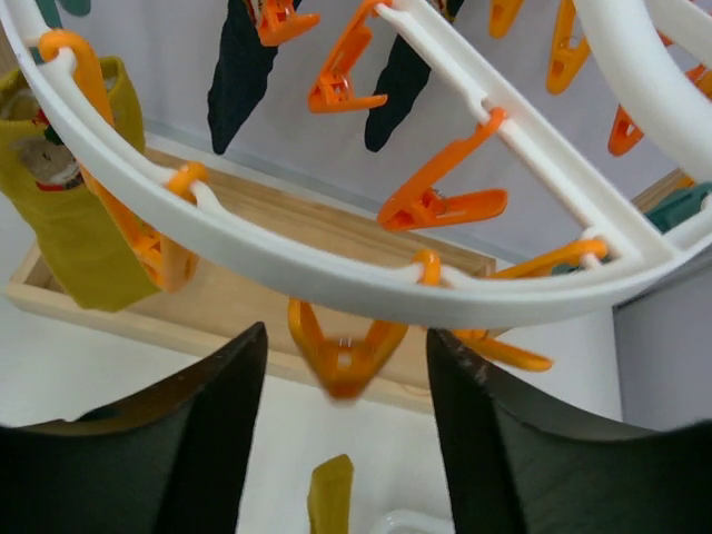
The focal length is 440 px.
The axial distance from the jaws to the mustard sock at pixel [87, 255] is 5 in.
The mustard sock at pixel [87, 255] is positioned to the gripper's left.
